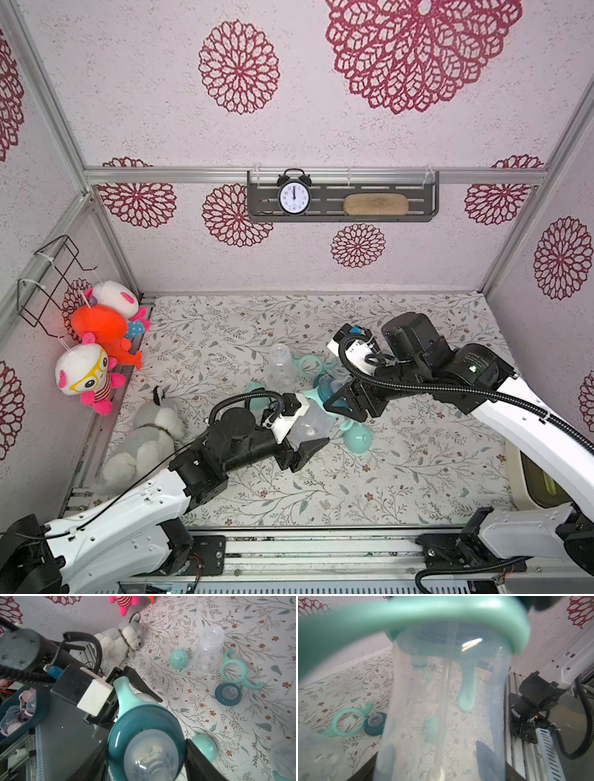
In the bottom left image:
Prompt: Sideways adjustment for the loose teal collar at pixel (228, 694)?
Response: right: 23.8 cm

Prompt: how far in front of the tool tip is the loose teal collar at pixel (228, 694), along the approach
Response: around 20.3 cm

